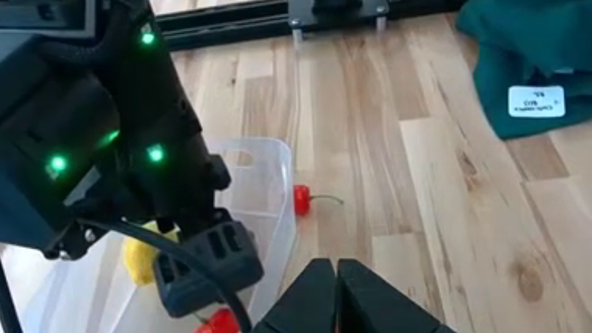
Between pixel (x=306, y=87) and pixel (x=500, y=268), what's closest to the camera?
Pixel (x=500, y=268)
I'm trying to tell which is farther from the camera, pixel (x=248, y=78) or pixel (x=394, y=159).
Pixel (x=248, y=78)
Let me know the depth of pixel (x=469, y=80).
55.7 cm
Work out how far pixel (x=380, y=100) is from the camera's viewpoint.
55.5 cm
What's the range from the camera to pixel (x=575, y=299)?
35.2 cm
